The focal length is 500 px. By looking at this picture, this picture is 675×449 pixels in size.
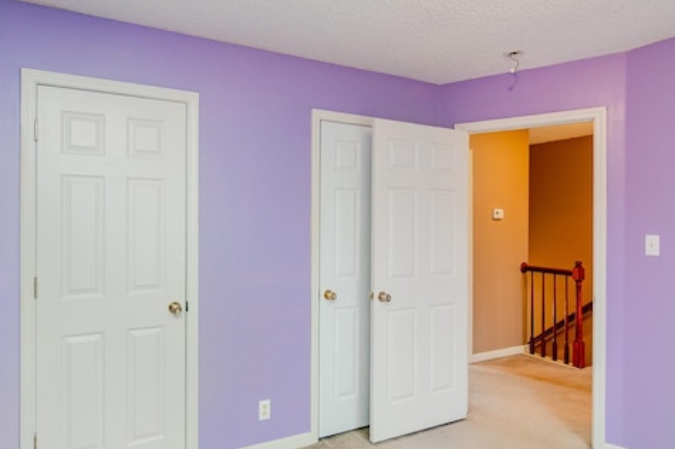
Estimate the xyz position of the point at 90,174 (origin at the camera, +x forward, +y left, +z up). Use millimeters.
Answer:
(2388, 1216, 247)

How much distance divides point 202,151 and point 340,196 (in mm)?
946

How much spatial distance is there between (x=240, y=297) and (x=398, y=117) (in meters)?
1.70

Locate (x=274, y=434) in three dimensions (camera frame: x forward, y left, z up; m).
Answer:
(2.93, 0.38, -1.26)

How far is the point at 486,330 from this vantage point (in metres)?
5.10

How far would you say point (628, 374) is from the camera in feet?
9.77

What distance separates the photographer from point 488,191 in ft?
16.9

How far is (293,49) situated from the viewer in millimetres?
2919

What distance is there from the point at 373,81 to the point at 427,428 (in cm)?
235

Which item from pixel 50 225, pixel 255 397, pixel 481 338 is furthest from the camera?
pixel 481 338

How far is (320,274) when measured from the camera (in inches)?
124

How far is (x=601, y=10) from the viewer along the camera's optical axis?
7.94 ft

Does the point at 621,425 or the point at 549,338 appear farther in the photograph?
the point at 549,338

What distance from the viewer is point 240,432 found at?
2.80m

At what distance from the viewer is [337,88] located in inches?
127

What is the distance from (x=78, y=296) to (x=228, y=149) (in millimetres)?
1093

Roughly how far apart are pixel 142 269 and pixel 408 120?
2.10 metres

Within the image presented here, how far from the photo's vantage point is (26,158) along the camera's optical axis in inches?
87.8

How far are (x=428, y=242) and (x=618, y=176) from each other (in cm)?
117

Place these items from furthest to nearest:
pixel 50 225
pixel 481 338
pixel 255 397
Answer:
pixel 481 338 → pixel 255 397 → pixel 50 225

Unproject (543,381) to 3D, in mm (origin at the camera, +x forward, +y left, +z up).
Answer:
(4367, -1779, -1364)

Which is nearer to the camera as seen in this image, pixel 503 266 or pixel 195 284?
pixel 195 284
